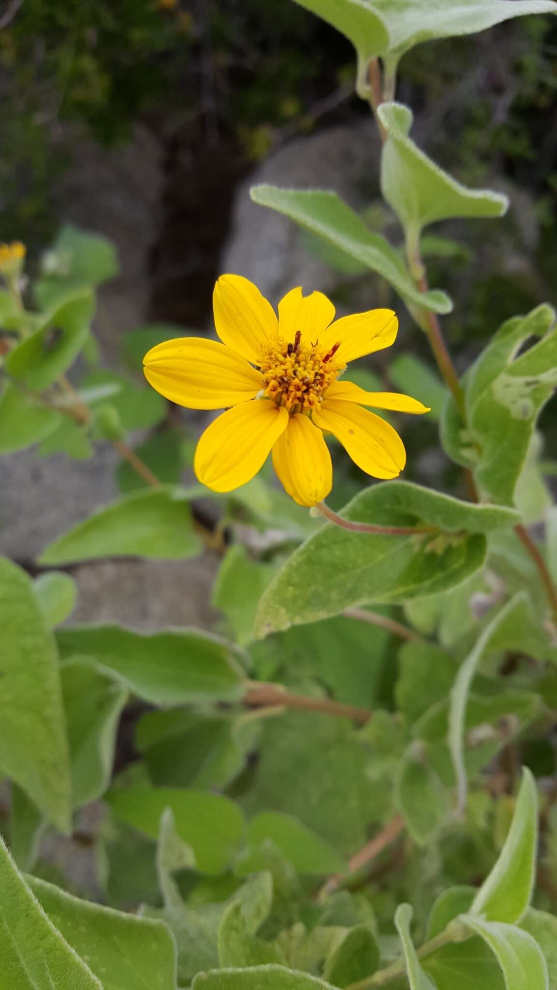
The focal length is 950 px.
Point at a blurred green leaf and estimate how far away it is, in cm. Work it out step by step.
Location: (381, 557)
Edges: (260, 604), (505, 509)
Size in the image = sqrt((505 - 260)**2 + (604 - 509)**2) = 263 px
Actual size ~ 3.9 cm
Distance = focal length * actual size / size in the image = 950 * 3.9 / 263 = 14.1 cm
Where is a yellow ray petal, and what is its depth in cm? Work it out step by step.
Location: (200, 373)
Edges: (143, 361), (262, 386)
Size in the image = sqrt((262 - 143)**2 + (386 - 361)**2) = 122 px
Actual size ~ 1.5 cm
Distance = focal length * actual size / size in the image = 950 * 1.5 / 122 = 11.7 cm
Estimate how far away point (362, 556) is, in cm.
14.1
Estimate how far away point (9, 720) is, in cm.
15.7
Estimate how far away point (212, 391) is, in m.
0.122
